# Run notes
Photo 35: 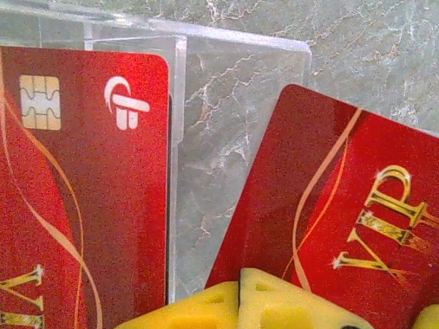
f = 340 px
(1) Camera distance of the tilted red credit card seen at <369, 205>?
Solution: 0.079 metres
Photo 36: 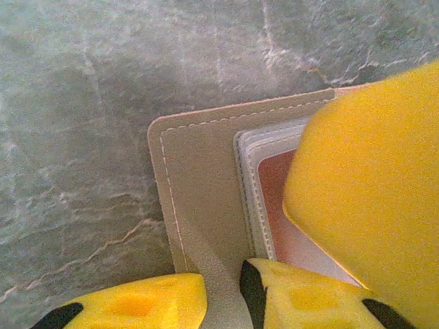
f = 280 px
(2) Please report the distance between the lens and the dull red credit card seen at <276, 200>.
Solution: 0.091 metres
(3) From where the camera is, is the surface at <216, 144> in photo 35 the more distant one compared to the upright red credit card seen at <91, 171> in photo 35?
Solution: Yes
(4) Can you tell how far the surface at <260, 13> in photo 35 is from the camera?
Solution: 0.152 metres
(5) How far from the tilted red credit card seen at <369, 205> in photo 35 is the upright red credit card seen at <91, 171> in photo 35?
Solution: 0.068 metres
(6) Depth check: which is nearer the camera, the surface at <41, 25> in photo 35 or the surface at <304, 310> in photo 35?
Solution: The surface at <304, 310> in photo 35
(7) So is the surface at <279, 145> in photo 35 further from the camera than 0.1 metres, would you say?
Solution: No
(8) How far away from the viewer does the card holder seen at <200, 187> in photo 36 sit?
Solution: 0.084 metres
